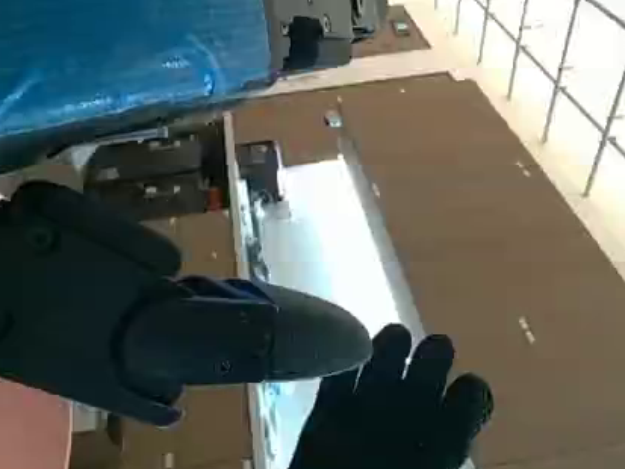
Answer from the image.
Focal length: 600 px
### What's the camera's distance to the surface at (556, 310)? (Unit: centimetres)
255.2cm.

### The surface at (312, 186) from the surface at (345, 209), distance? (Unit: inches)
10.2in.

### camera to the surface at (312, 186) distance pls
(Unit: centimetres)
337.5cm.

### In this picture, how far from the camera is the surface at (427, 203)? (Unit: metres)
3.017m.

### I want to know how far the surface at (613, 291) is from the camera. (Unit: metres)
2.619m.

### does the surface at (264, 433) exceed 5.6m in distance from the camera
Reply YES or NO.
NO.

